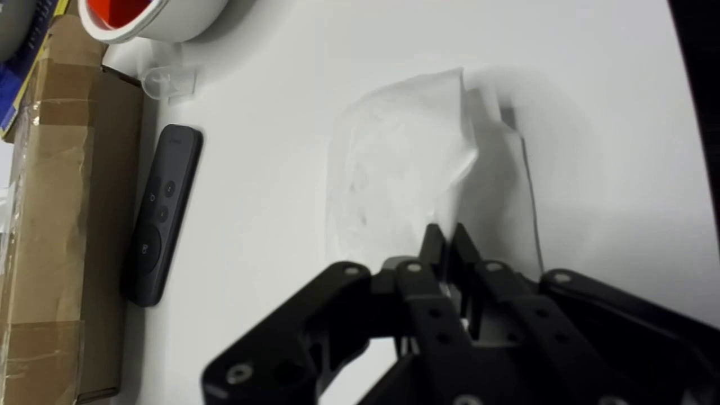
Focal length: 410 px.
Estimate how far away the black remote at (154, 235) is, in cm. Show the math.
Physical size ≈ 13.8 cm
Edges: (136, 304), (184, 127)
Size in pixels = √((184 - 136)² + (304 - 127)²) = 183 px
Depth = focal length × physical size / size in pixels = 410 × 13.8 / 183 = 30.9 cm
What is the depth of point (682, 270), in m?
0.151
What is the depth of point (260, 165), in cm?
27.7
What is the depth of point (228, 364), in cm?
8.7
